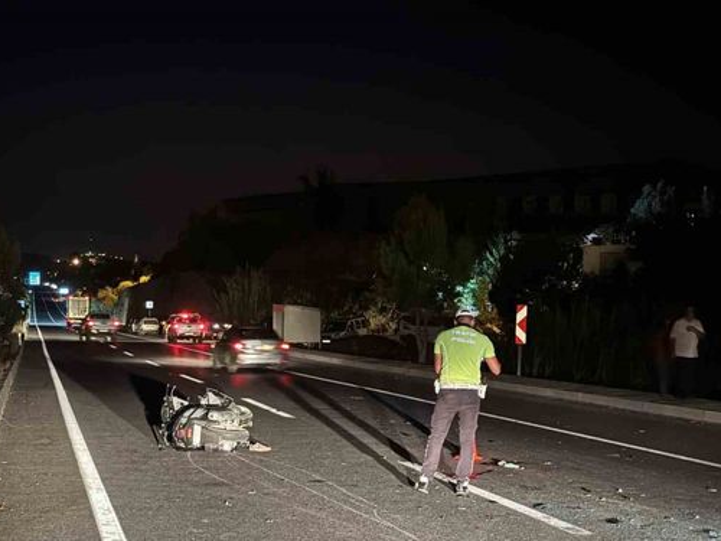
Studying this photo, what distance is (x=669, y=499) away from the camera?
32.0ft

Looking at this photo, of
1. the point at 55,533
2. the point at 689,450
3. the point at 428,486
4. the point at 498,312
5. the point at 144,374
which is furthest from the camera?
the point at 498,312

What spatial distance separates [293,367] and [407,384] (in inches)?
311

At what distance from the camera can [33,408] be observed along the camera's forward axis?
17.2m

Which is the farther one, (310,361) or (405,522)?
(310,361)

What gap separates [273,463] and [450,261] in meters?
30.8

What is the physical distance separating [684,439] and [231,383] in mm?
12078

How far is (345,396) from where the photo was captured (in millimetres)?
20391

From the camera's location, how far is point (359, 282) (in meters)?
66.8

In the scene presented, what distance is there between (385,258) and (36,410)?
2600 cm

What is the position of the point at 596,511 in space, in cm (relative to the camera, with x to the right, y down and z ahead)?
(213, 218, 905)

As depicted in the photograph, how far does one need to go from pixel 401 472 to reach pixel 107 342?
41569 mm

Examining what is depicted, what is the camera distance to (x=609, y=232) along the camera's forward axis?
43223 mm

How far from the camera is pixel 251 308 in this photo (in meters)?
56.3

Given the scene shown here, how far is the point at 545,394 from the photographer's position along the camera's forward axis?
2146 cm

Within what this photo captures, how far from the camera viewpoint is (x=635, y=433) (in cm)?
1505

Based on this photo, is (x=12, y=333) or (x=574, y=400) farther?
(x=12, y=333)

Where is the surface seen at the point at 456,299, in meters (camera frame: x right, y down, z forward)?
(4.02, 1.21, 41.83)

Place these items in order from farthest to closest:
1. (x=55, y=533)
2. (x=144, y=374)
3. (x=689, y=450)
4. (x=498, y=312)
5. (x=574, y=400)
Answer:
(x=498, y=312)
(x=144, y=374)
(x=574, y=400)
(x=689, y=450)
(x=55, y=533)

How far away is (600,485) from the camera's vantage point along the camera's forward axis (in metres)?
10.5

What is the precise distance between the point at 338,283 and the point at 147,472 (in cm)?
5757

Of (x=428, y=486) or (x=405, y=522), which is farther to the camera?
(x=428, y=486)

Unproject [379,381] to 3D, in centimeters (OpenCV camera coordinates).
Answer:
(48, 276, 2473)
